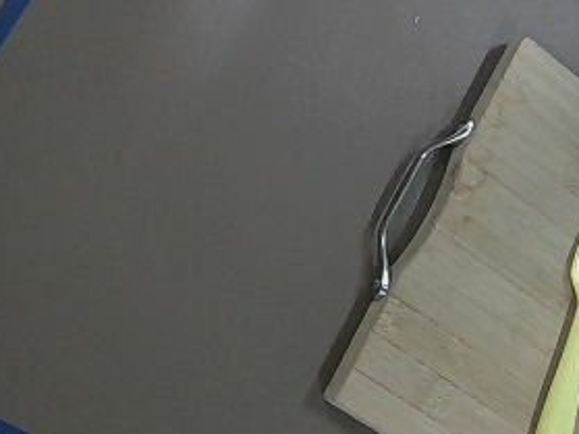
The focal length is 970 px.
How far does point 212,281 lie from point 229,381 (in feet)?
0.170

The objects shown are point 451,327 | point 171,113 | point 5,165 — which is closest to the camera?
point 5,165

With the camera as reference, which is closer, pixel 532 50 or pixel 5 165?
pixel 5 165

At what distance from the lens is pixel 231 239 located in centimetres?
50.3

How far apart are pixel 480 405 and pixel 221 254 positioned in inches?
6.65

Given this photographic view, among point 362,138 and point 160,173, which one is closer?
point 160,173

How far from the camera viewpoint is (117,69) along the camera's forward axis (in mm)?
485

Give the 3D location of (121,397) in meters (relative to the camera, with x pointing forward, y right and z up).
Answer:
(0.478, -0.083, -0.089)

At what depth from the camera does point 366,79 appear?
536 mm

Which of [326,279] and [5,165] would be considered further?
[326,279]

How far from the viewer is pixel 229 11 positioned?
50.8 cm

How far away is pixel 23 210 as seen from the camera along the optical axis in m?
0.465

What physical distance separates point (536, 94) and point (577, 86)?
0.102 feet

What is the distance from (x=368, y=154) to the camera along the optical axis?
0.535 m

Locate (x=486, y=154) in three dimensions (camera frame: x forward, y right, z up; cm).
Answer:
(54.7, 11.2, 3.5)

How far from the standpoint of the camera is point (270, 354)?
1.667 feet

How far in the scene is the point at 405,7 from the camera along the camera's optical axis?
0.547 m

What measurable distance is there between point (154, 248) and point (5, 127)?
9.4cm

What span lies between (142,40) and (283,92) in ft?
0.263

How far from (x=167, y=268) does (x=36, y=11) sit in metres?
0.143

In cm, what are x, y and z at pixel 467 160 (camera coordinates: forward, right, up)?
(54.2, 10.0, 3.2)

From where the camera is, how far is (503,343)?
545mm

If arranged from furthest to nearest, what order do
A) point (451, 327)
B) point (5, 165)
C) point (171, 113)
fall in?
point (451, 327), point (171, 113), point (5, 165)
